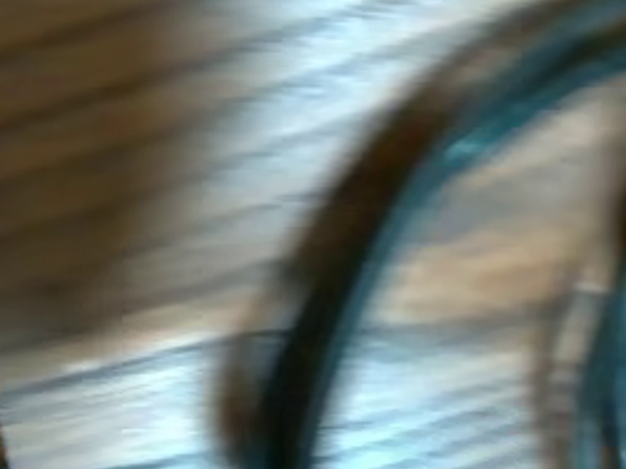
> How far away from the viewer does point (x=233, y=407) sit? Roughly is fine.
10 cm
> Work out how far point (x=495, y=365) is from the camera's viewpoint. Roughly is fine.
11 cm
> What's the range from the camera to point (x=470, y=118)? Roughly is fine.
10 cm
> Tell me how far it is between point (x=470, y=118) and point (x=233, y=407). Roughly is fine.
5 cm
> Checking: how far is point (x=385, y=288) from my camera right now? Roughly is fine.
10 cm
